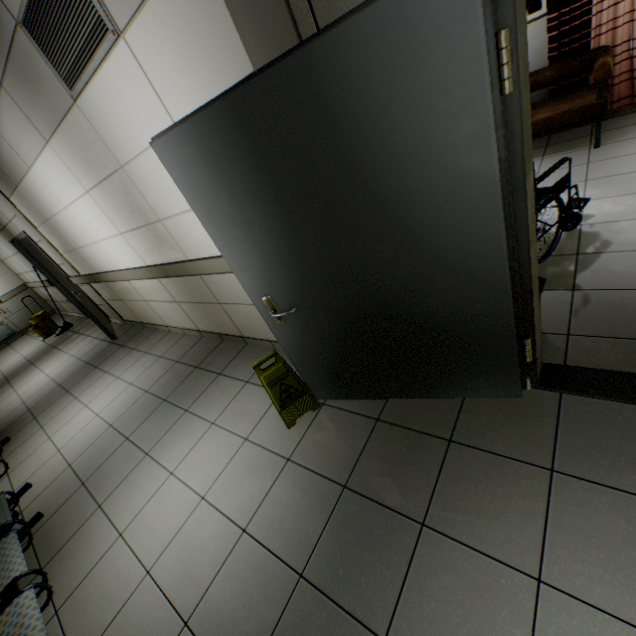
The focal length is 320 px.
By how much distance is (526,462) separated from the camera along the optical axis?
1.68m

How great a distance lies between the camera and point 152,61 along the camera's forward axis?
183 centimetres

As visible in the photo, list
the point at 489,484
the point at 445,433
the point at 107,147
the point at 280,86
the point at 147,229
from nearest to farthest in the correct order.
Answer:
the point at 280,86
the point at 489,484
the point at 445,433
the point at 107,147
the point at 147,229

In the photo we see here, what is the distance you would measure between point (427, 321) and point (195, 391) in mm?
2725

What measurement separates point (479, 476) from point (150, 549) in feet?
7.27

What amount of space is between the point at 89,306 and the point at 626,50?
8.86 m

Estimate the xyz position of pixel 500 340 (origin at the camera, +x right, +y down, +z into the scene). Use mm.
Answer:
(978, 120, 1705)

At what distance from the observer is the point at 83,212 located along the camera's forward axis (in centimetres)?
379

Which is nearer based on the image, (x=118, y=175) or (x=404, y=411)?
(x=404, y=411)

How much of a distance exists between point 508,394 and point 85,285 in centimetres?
692

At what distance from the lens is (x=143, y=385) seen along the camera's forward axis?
4.08m

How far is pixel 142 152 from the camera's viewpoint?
2439mm

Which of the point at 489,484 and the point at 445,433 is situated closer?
the point at 489,484

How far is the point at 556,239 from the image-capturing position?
9.73ft

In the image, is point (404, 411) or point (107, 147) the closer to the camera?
point (404, 411)

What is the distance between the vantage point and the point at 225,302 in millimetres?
3432

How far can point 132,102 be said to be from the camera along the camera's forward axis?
2137 mm

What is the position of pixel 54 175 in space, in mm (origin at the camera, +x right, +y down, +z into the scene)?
(-2936, -1587, 3539)

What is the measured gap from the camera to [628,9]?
12.3 ft

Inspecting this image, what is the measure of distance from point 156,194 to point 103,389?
3.15m

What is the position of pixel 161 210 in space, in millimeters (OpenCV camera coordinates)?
(-1404, -968, 2854)

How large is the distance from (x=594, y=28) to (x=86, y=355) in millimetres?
9042

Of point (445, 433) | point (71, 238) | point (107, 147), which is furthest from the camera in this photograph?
point (71, 238)
